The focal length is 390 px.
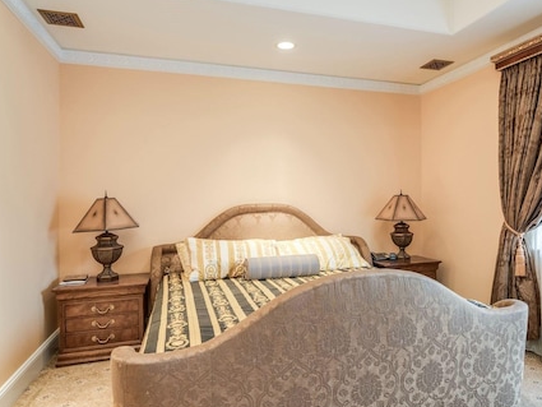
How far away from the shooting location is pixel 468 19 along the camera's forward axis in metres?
2.63

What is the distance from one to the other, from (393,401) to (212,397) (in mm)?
801

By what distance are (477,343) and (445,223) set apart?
2206 millimetres

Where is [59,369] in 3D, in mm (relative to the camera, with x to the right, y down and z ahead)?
(-1492, 1183, 2949)

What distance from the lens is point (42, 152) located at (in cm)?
307

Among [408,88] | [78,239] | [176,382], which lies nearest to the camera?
[176,382]

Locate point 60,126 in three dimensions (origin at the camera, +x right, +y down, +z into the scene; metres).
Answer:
(-1.74, -0.64, 3.45)

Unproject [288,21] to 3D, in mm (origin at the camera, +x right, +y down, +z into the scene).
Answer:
(134, -1271, 2693)

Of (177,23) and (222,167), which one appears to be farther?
(222,167)

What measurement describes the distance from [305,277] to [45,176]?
212 cm

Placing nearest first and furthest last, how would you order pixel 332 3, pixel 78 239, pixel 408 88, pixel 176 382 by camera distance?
1. pixel 176 382
2. pixel 332 3
3. pixel 78 239
4. pixel 408 88

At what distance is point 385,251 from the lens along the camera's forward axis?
161 inches

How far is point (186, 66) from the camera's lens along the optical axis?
364cm

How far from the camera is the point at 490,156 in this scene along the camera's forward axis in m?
3.18

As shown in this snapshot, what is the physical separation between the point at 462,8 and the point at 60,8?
2.76 metres

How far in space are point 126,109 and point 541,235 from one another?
3.55 meters

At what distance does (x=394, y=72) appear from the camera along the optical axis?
374 cm

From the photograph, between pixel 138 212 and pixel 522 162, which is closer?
pixel 522 162

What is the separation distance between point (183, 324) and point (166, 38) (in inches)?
87.0

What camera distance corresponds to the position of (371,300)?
1.62 meters

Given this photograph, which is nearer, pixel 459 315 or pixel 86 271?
pixel 459 315

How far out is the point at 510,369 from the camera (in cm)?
183

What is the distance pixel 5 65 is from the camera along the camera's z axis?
2474 mm
